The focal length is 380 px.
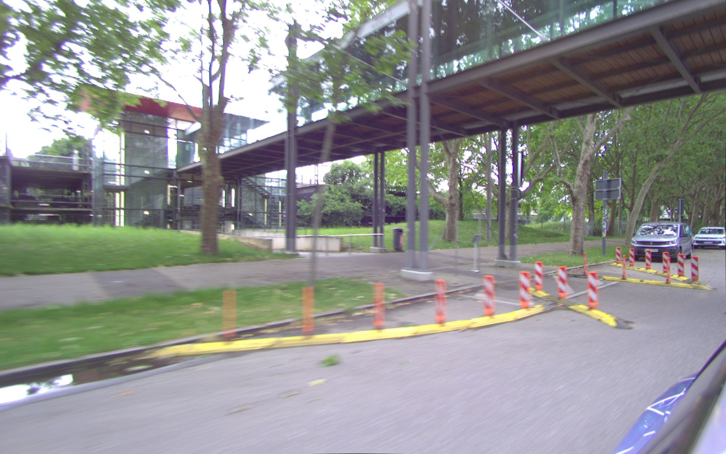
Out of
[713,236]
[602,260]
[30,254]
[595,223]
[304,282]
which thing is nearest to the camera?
[304,282]

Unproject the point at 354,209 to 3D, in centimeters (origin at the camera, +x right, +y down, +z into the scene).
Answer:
(-38, -133, 3765)

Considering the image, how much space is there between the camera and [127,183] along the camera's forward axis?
2804 centimetres

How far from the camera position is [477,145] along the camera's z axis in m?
31.9

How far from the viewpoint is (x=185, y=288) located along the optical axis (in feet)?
25.3

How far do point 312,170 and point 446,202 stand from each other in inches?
820

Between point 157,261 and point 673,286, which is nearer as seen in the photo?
point 673,286

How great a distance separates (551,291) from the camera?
8047 mm

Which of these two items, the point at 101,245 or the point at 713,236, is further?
the point at 713,236

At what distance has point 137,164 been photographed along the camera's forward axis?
28.4m

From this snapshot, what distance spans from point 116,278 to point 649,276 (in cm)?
1489

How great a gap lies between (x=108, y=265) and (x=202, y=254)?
2.76 m

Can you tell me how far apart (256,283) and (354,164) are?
32795 mm

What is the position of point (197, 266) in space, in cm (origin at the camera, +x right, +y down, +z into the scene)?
(-486, 126, 1139)

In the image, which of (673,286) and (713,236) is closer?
(673,286)

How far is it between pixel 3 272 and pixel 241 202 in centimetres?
2312

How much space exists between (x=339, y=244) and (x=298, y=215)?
23629mm

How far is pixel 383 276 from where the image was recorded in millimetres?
10675

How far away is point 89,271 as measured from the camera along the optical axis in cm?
1000

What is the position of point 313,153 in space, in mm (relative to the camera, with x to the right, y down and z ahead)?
(-2411, -3599, 20204)

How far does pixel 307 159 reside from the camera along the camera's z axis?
2191 centimetres

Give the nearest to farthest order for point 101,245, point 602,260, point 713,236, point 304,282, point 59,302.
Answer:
point 59,302 → point 304,282 → point 101,245 → point 602,260 → point 713,236

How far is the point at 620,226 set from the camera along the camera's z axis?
4703cm
